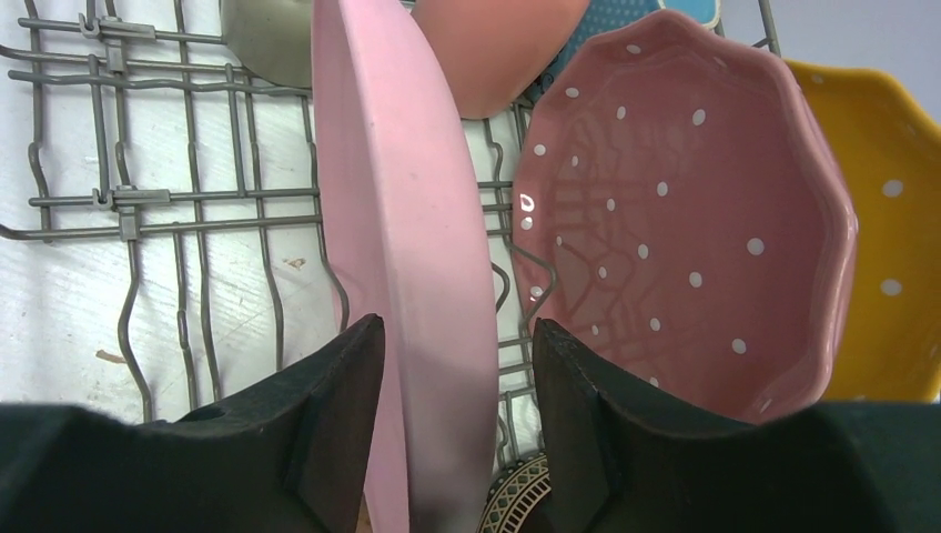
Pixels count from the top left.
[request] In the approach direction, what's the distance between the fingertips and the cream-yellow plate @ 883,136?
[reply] 9.2 centimeters.
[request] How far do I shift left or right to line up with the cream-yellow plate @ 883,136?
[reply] 18.3 centimeters right.
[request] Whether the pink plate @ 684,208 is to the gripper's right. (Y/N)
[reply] Y.
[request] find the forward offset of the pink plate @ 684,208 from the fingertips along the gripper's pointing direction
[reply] 6.4 centimeters.
